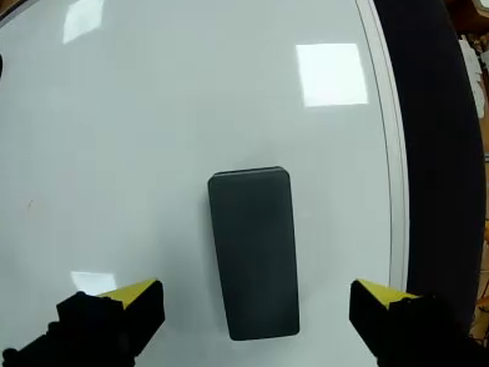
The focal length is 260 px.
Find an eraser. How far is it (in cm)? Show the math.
Position in the image: (255, 246)
Opposite edges: (216, 257), (294, 250)
Apparent size = √((294 - 216)² + (257 - 250)²) = 78 px
Physical size ≈ 4.6 cm
Distance from the camera = focal length · physical size / apparent size = 260 · 4.6 / 78 = 15.3 cm
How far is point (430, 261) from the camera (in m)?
0.185
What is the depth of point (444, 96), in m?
0.175
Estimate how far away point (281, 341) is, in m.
0.192
